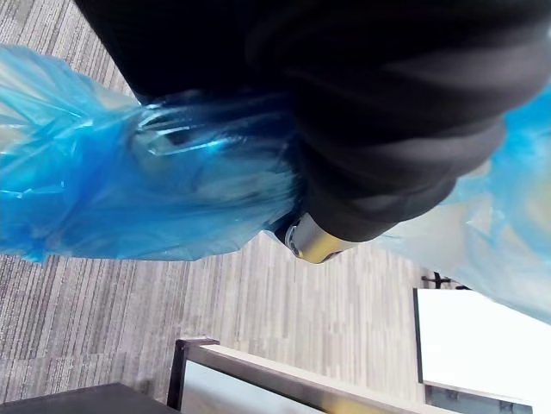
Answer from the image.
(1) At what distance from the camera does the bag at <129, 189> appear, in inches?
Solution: 3.9 inches
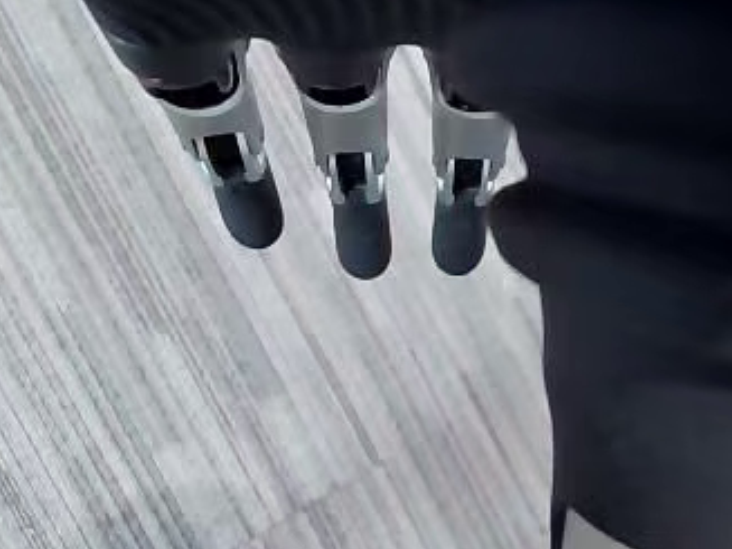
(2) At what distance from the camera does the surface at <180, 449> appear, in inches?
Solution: 23.9 inches
